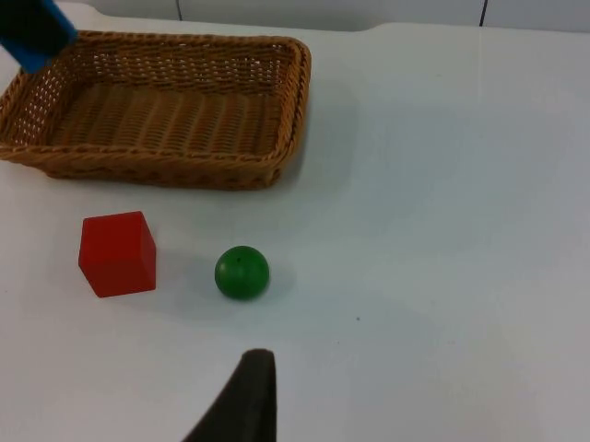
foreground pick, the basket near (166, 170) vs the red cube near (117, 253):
the red cube
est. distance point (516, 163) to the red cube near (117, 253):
37.6 centimeters
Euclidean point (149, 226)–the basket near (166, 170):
5.3 centimeters
